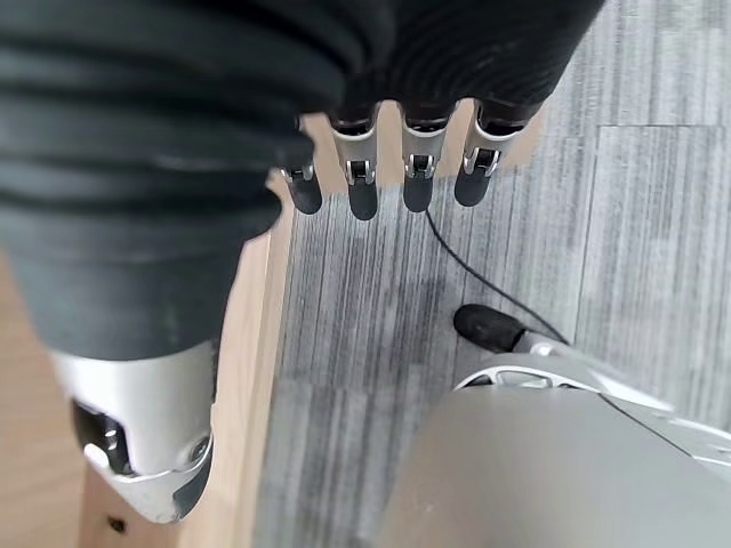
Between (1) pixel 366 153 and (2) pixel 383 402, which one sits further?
(2) pixel 383 402

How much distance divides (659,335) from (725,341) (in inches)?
3.33

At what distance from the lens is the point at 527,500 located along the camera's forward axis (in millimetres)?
132

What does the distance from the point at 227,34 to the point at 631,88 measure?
0.73 metres

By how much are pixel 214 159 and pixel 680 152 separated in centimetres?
72.7

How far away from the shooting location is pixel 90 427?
0.235 ft

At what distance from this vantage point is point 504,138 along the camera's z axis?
129 millimetres

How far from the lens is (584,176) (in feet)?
1.86

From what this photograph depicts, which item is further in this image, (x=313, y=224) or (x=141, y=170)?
(x=313, y=224)

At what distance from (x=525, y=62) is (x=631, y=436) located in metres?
0.18

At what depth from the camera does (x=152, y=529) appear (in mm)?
685

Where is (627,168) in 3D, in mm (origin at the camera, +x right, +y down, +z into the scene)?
(430, -187, 550)

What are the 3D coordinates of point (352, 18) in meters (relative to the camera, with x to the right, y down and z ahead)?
(0.001, -0.044, 0.058)

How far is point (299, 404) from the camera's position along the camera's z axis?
689 millimetres

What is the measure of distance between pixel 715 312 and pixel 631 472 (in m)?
0.56

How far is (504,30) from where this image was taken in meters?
0.07

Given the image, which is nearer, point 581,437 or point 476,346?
point 581,437

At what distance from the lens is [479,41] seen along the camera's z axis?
6.6 cm

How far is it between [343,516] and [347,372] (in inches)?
10.16

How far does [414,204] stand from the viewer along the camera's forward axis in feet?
0.61

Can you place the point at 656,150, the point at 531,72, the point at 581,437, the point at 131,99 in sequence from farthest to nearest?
1. the point at 656,150
2. the point at 581,437
3. the point at 531,72
4. the point at 131,99

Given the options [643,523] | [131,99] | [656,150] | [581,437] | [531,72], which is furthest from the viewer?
[656,150]

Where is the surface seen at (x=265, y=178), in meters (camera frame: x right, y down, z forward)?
(-0.015, -0.022, 0.070)
